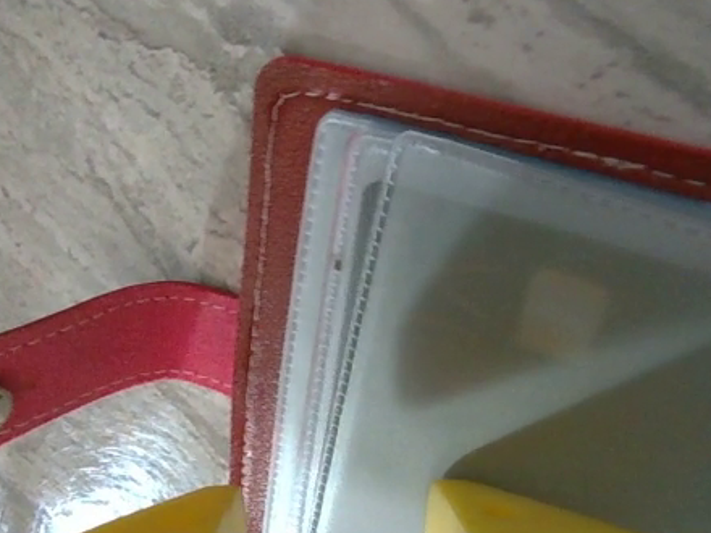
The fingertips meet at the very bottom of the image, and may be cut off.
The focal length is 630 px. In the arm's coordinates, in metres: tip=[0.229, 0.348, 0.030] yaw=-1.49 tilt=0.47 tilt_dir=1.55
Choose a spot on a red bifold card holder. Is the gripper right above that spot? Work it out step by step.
Red bifold card holder: pixel (584, 317)
Spot straight below the gripper: (361, 480)
Offset right in the image ≈ 0.029 m
Offset up in the image ≈ 0.035 m
Image right, in the arm's axes = (cos(yaw), sin(yaw)) = (cos(-1.49), sin(-1.49)) = (0.081, -0.997)
Image up, in the arm's axes = (-sin(yaw), cos(yaw)) = (0.997, 0.081)
Move = offset right × image right + offset up × image up = 0.029 × (0.081, -0.997) + 0.035 × (0.997, 0.081) = (0.037, -0.026) m
Goal = tip + move = (0.229, 0.348) + (0.037, -0.026) = (0.266, 0.322) m
Distance to move = √(0.037² + (-0.026)²) = 0.045 m
Lined up (within 0.02 m)? 0.045 ≥ 0.02, so no
